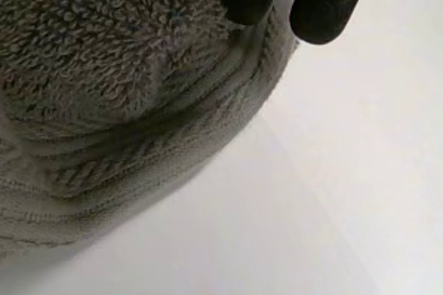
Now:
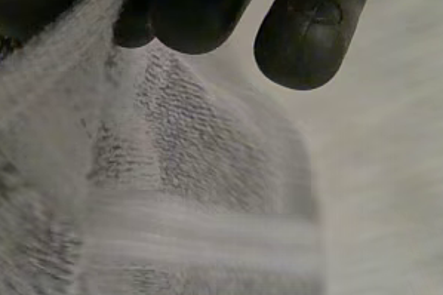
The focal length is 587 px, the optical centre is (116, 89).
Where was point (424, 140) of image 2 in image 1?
out of view
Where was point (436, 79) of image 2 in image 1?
out of view
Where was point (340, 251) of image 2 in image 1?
out of view
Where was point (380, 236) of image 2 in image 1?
out of view
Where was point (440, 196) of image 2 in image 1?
out of view
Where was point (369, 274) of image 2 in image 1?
out of view
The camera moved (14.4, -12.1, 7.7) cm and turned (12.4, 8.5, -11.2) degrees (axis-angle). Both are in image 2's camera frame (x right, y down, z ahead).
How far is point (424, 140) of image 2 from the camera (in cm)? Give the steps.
In image 1: out of view, so can't triangulate
Depth ≈ 52.4 cm
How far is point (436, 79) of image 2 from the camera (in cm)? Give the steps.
In image 1: out of view, so can't triangulate
Depth ≈ 51.9 cm
